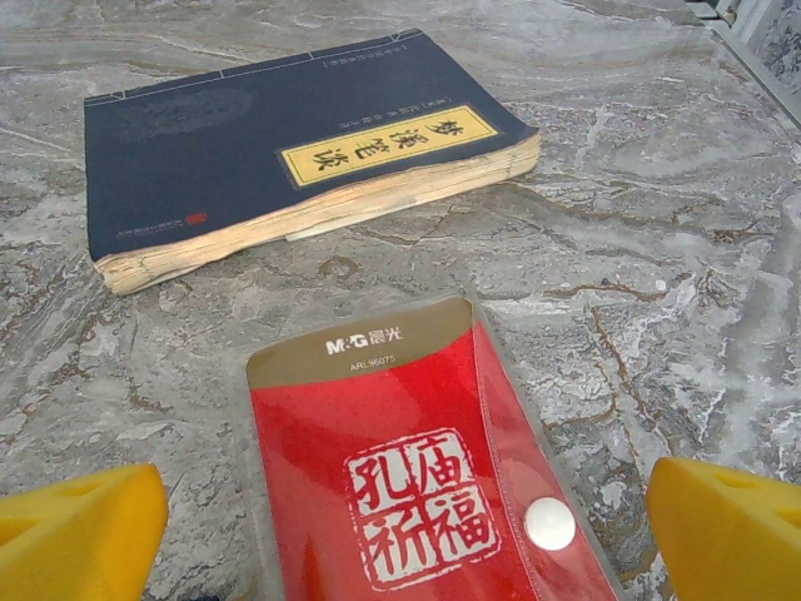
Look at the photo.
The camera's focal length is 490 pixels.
[request] If the dark blue book and the red snap pouch were packed into a tray keeping their left-to-right order from the photo, which end would the dark blue book go in, right or left?
[reply] left
[request] Would a small move of the gripper to the camera's right take it farther from the dark blue book?
[reply] yes
[request] A robot ignoring depth compares the image sizes of the dark blue book and the red snap pouch. Would it underestimate or overestimate the true size of the dark blue book relative to the red snap pouch?
[reply] underestimate
[request] Would a camera move just long enough to touch the dark blue book be too short to touch the red snap pouch?
[reply] no
